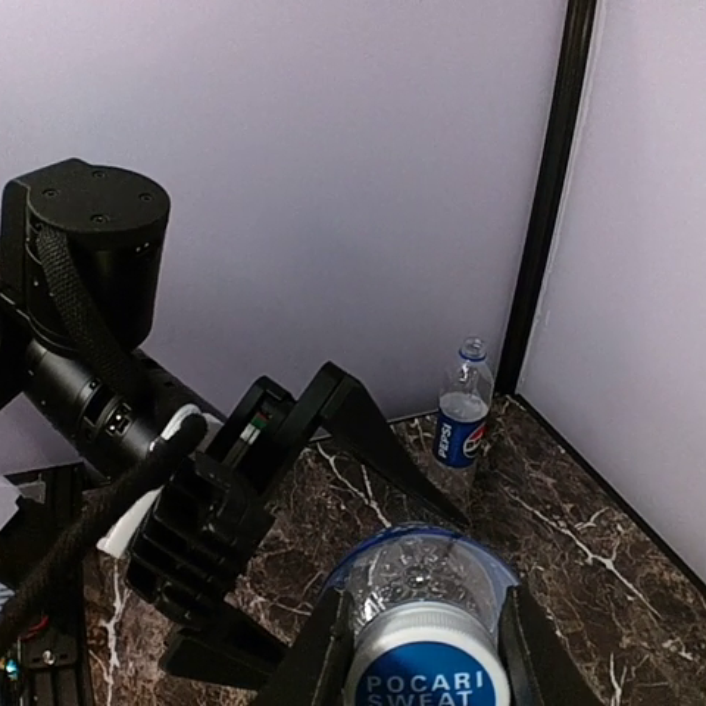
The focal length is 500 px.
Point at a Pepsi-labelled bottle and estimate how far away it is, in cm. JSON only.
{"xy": [466, 386], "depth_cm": 57.1}
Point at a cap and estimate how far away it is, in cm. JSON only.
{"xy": [425, 653], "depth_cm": 6.7}
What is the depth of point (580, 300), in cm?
73.5
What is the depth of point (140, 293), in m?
0.17
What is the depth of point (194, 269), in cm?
56.0
